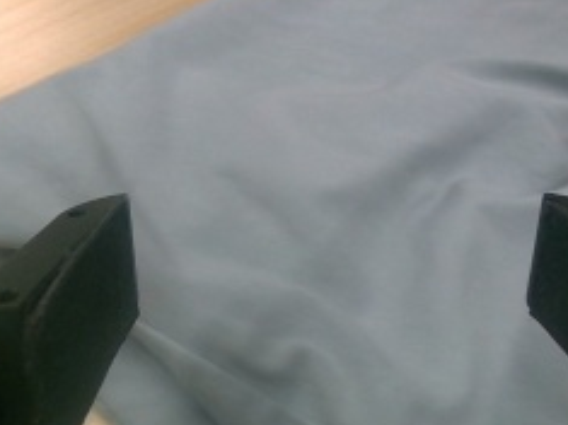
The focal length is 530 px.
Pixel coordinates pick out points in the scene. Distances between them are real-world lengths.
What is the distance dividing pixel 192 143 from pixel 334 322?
8.7cm

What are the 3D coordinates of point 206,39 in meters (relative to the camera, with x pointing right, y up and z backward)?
(-0.035, 0.078, -0.231)

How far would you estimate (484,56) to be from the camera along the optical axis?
0.250 metres

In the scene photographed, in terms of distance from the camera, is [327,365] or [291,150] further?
[291,150]

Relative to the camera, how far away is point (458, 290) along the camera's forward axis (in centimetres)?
17.5

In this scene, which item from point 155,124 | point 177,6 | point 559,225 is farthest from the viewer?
point 177,6

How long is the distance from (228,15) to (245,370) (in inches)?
6.64

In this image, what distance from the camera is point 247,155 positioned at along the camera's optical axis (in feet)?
0.650

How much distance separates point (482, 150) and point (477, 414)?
0.108 metres

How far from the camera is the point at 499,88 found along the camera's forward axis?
238mm

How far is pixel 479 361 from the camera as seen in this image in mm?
161

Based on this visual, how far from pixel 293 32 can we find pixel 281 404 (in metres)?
0.169

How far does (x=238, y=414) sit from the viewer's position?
0.462ft

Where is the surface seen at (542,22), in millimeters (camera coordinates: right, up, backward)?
(138, 101, -275)

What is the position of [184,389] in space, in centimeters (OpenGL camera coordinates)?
(-2.7, -4.9, -14.6)

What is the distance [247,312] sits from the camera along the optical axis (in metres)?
0.152

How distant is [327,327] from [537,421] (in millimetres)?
65

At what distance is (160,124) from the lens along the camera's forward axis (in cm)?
20.1

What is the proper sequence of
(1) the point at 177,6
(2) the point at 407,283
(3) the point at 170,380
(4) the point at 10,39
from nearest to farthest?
1. (3) the point at 170,380
2. (2) the point at 407,283
3. (4) the point at 10,39
4. (1) the point at 177,6

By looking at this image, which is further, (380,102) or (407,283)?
(380,102)

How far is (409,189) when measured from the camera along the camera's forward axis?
0.648ft

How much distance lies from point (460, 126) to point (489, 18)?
0.293 feet
